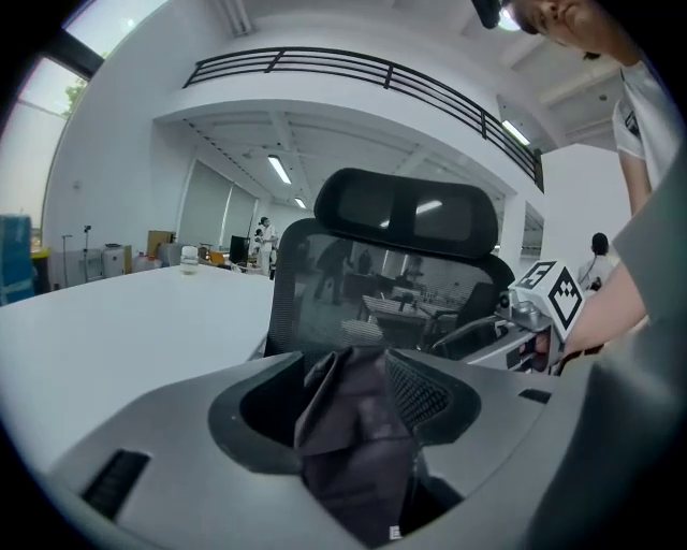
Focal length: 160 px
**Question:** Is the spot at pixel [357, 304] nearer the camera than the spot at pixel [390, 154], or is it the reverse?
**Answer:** The spot at pixel [357, 304]

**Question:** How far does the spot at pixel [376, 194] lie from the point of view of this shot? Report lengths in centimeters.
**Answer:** 32.2 centimetres

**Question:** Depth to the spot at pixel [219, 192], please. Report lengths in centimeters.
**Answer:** 305.7 centimetres

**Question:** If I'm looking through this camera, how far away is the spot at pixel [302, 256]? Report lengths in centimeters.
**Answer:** 35.1 centimetres

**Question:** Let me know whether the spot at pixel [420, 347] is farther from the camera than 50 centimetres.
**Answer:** No

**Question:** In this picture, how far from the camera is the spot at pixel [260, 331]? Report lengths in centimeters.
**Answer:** 30.6 centimetres

